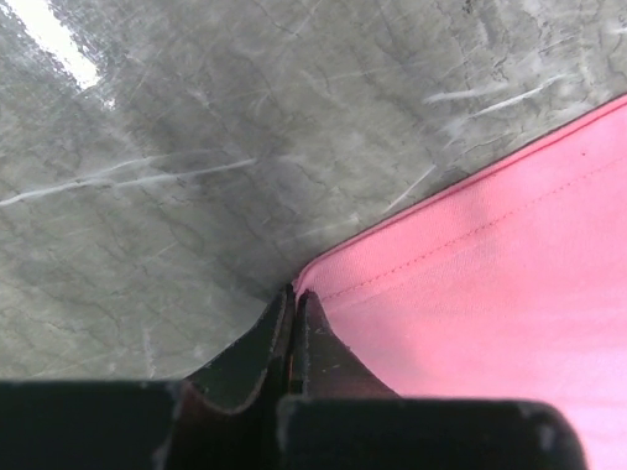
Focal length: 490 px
Depth estimate for point [282, 370], please. Measure in cm. Digits only. Answer: 8.5
Depth estimate for point [200, 155], please. Measure in cm. Digits only. Answer: 12.5
In this image, which is closer: point [121, 297] or point [243, 53]? Answer: point [243, 53]
Measure point [121, 297] to point [456, 340], straight line. Measure in cm. Digits only. Answer: 11.4
Along the viewing direction, how far away is point [456, 340] (cm)? Digits only. Answer: 17.3
What's the z-distance of point [371, 142] from the camera (cm)? Digits only. Answer: 13.3
